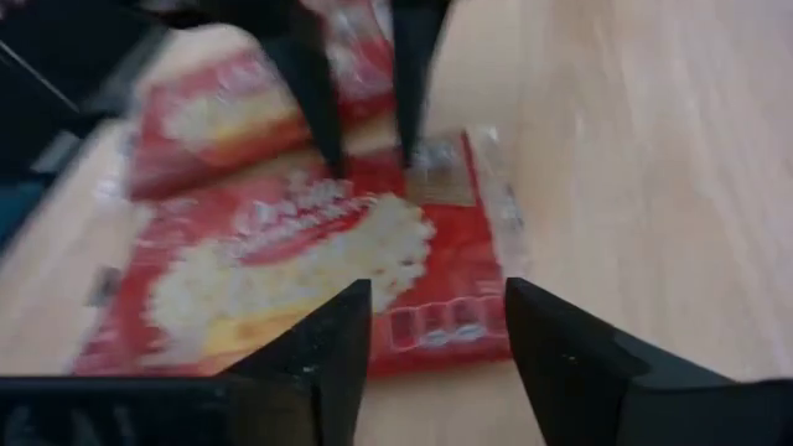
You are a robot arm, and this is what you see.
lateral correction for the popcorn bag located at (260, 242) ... left
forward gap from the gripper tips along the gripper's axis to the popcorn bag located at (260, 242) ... 5.7 cm
